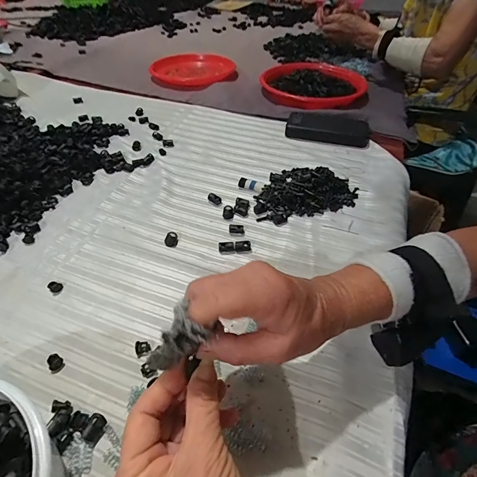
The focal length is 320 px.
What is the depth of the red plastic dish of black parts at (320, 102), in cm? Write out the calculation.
Opposite edges: (260, 85), (368, 85)
Actual size ~ 23.3 cm
Size in the image = 368 - 260 = 108 px
Depth = focal length * actual size / size in the image = 320 * 23.3 / 108 = 69.0 cm
